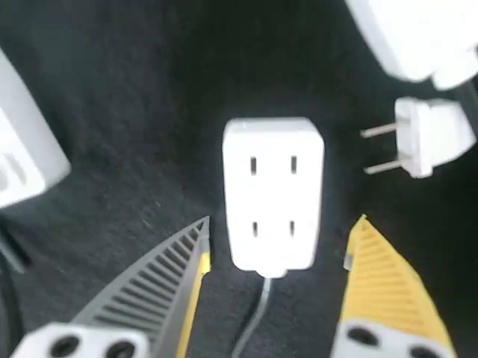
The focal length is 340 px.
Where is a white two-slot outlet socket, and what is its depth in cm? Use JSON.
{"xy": [272, 156], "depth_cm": 10.1}
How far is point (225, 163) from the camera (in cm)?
10.4
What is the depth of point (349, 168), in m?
0.12
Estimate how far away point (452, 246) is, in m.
0.13
